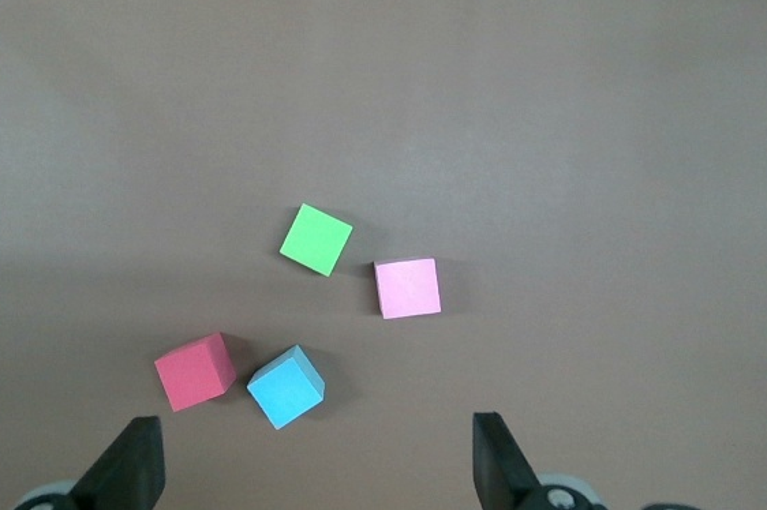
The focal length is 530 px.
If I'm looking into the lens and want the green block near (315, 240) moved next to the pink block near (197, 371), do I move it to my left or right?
Right.
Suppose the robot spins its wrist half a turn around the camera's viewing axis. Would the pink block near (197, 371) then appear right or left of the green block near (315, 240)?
Right.
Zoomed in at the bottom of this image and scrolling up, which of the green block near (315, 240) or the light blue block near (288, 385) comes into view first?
The light blue block.
